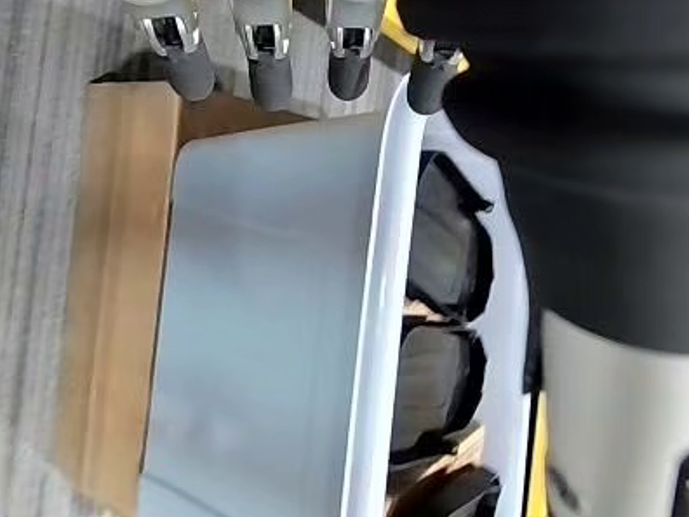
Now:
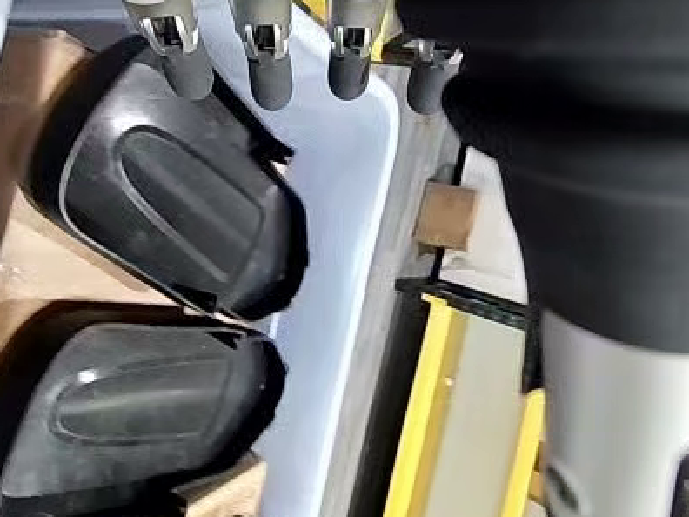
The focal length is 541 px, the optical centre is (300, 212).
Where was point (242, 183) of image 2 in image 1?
[449, 225]
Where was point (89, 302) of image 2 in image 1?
hidden
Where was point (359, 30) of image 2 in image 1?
on the gripper
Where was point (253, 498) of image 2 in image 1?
[478, 452]
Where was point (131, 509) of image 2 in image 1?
[419, 449]
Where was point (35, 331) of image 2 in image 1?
hidden
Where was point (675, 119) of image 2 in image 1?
on the gripper
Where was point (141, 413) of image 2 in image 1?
[415, 388]
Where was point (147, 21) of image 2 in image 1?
on the gripper
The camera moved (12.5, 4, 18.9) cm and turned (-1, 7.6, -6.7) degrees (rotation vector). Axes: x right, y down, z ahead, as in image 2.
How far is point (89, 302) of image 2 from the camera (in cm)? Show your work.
Match in image 1: hidden, so can't triangulate
Depth by eye ≈ 31.3 cm
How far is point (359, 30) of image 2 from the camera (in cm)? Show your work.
Match in image 1: it moves with the camera, so can't triangulate
Depth by eye ≈ 15.2 cm
